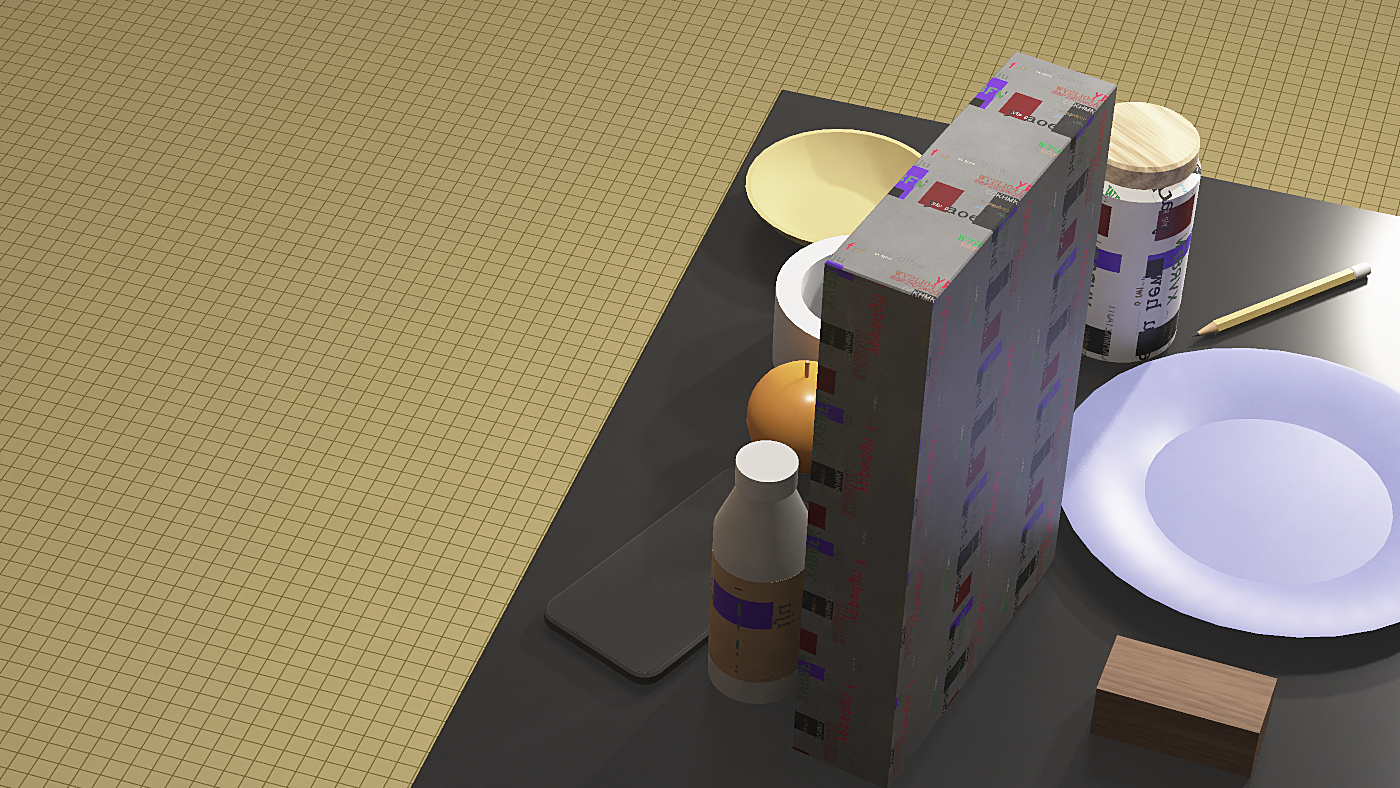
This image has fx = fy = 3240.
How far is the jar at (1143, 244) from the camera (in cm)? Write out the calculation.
True span ≈ 14.6 cm
Edges: (1127, 363), (1162, 107)
Span in pixels = √((1162 - 1127)² + (363 - 107)²) = 258 px
Distance from the camera = focal length · true span / span in pixels = 3240 · 14.6 / 258 = 183.3 cm
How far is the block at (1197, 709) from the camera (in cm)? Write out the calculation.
True span ≈ 8.3 cm
Edges: (1098, 683), (1265, 728)
Span in pixels = √((1265 - 1098)² + (728 - 683)²) = 173 px
Distance from the camera = focal length · true span / span in pixels = 3240 · 8.3 / 173 = 155.4 cm
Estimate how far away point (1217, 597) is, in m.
1.66
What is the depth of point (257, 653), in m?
2.72
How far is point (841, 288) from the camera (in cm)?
139.6
